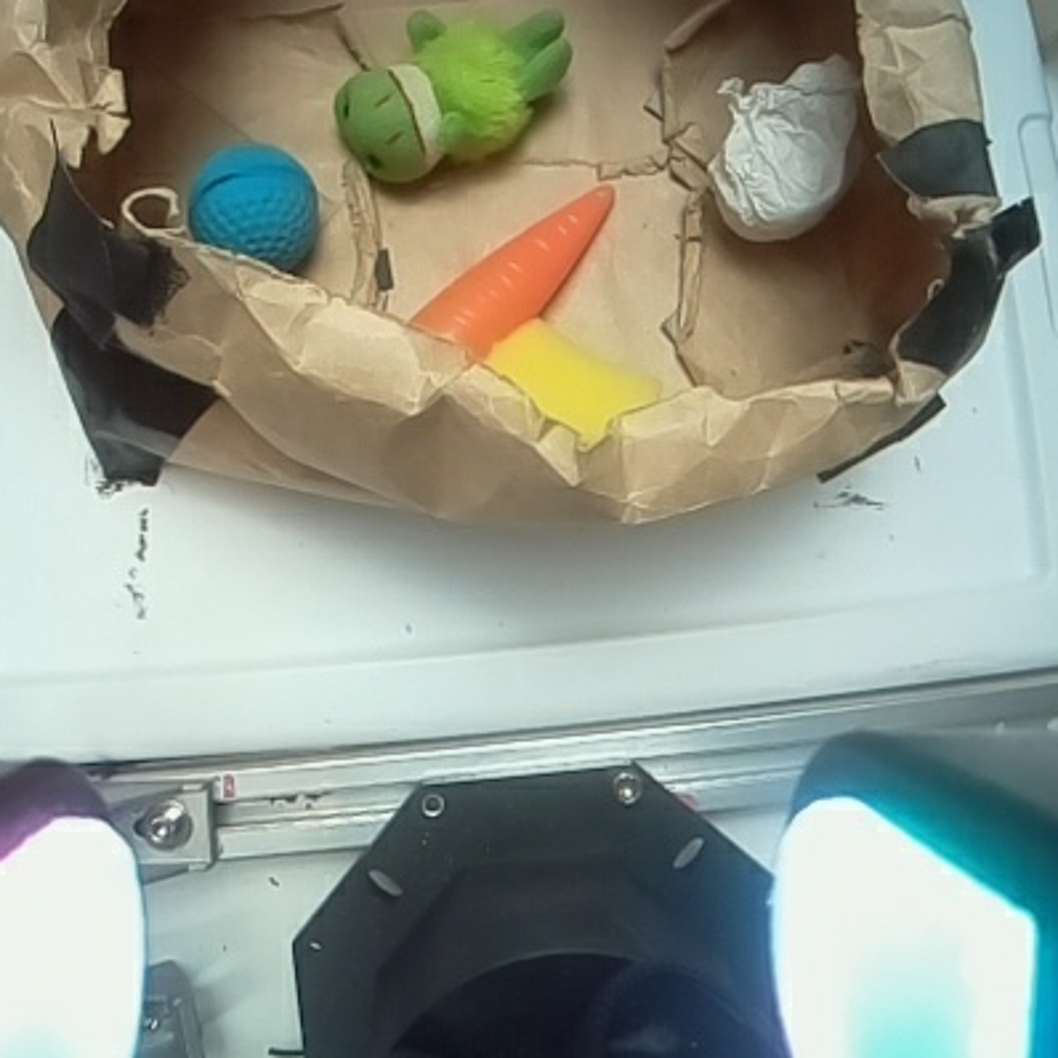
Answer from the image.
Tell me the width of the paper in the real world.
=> 3.6 cm
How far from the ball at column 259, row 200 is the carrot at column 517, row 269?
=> 8.6 cm
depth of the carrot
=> 29.1 cm
